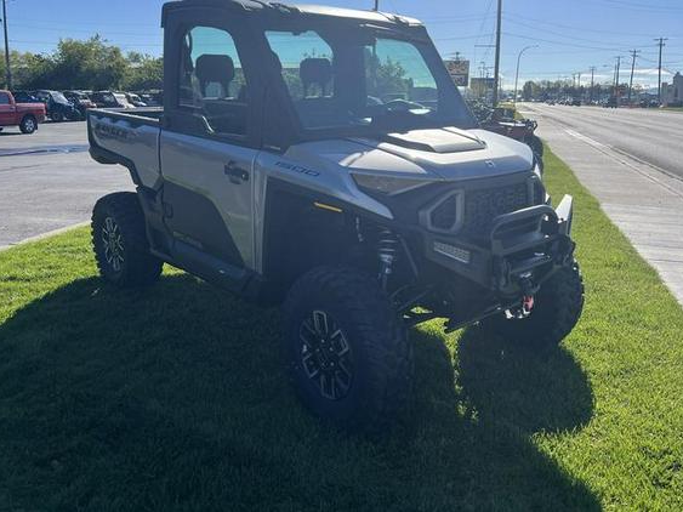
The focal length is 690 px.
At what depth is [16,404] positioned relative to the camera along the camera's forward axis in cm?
400

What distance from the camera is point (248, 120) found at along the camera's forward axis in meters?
4.27

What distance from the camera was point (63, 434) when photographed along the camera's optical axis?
3652mm

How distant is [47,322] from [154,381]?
153 centimetres

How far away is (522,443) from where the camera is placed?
3738mm

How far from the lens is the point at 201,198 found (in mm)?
4750

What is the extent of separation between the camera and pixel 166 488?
3221 mm

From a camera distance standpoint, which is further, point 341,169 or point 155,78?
point 155,78

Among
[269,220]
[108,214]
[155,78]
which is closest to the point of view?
[269,220]

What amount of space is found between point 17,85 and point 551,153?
2643 inches

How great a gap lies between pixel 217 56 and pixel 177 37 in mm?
524

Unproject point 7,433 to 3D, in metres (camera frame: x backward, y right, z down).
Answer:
(-3.65, -1.79, 0.96)

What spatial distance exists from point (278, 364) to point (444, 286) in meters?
1.39

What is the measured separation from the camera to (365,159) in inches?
149

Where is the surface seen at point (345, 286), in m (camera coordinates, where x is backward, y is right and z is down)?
(-3.67, 0.02, 0.16)

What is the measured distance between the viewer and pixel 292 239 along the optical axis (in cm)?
427

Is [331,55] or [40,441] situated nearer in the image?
[40,441]

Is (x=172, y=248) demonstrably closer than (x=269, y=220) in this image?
No

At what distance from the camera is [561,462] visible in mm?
3580

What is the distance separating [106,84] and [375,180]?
7937cm

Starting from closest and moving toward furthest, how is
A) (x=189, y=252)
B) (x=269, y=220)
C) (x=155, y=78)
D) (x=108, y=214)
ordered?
(x=269, y=220)
(x=189, y=252)
(x=108, y=214)
(x=155, y=78)

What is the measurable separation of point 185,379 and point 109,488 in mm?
1220

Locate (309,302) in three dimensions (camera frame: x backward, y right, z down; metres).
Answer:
(-3.84, -0.18, 0.26)
